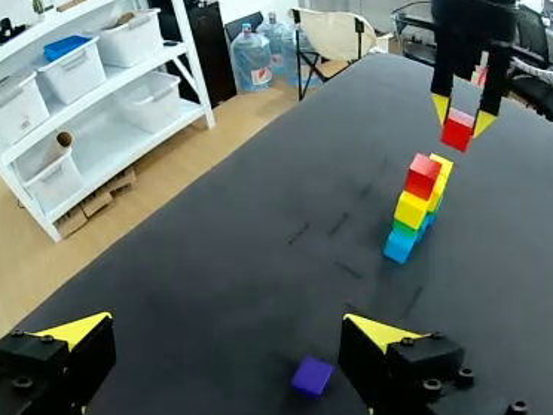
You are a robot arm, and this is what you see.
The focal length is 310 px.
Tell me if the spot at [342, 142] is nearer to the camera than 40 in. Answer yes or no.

Yes

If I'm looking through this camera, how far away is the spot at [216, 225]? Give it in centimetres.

It's 40.8 cm away.

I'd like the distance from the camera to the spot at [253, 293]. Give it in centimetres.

Close to 34.0 cm.

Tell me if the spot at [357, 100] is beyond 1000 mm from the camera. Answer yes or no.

No

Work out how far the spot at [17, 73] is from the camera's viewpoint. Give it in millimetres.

It's roughly 1004 mm from the lens.

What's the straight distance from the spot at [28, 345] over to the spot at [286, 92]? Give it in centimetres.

roughly 215.1 cm

